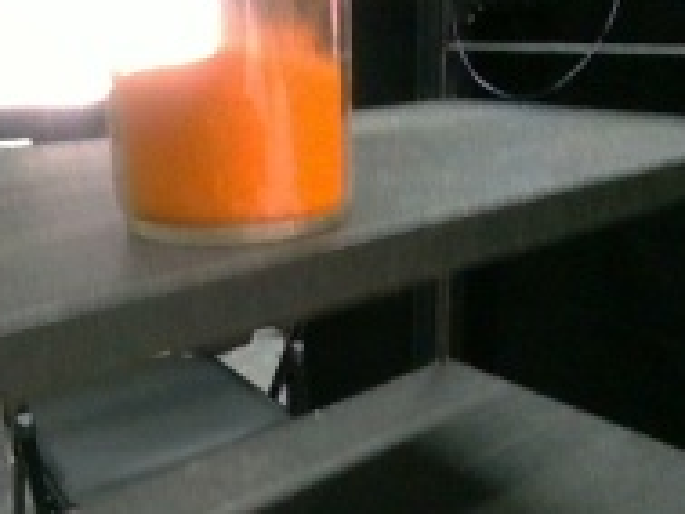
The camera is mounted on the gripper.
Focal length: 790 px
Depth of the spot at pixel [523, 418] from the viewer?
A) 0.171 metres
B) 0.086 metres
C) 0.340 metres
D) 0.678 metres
D
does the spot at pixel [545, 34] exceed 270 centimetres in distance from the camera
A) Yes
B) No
B
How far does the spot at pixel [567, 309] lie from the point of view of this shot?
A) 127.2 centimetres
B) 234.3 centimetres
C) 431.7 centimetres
A
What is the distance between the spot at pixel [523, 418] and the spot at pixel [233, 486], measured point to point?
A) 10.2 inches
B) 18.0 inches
A
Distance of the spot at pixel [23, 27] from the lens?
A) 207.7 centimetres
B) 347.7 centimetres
A
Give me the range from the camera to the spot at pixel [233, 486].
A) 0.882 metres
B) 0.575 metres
B
